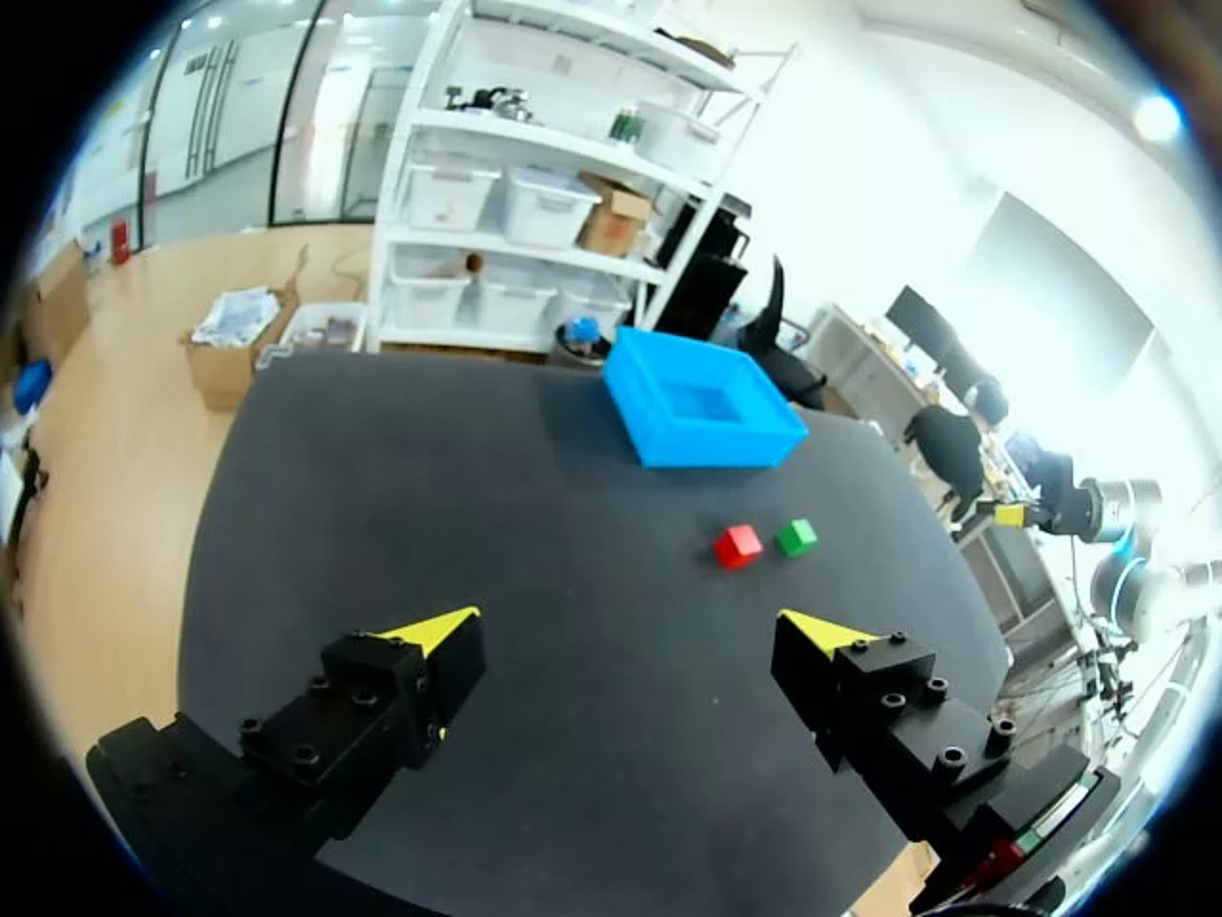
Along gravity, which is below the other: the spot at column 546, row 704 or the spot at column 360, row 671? The spot at column 546, row 704
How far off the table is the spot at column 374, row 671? 18.3cm
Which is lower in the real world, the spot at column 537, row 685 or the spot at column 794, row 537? The spot at column 537, row 685
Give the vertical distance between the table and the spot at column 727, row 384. 2.2cm
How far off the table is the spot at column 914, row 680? 22.9cm
